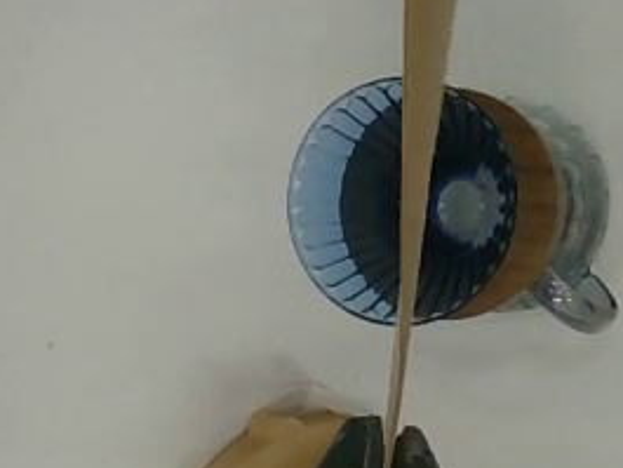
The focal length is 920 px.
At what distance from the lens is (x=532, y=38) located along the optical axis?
48.6cm

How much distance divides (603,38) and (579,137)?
50 millimetres

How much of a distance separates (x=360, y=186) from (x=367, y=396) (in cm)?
18.0

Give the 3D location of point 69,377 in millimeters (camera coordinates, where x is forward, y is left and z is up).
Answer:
(645, 168, -101)

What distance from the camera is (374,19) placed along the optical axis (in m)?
0.530

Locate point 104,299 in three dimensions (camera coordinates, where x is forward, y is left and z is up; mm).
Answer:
(628, 138, -45)

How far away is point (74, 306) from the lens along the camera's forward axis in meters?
0.640

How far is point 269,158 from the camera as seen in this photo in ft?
1.851

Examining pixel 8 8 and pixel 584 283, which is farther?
pixel 8 8

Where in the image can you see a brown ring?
[523, 203]

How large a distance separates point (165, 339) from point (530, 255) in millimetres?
306

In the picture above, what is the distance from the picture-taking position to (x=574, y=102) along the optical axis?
18.74 inches

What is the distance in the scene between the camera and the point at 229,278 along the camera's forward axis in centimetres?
58.0

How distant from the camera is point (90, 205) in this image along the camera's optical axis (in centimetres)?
63.1

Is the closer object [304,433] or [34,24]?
[304,433]

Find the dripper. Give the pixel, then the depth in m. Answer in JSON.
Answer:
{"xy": [377, 203], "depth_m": 0.405}

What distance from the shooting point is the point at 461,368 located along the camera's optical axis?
0.506m

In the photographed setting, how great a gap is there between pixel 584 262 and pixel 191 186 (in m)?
0.255
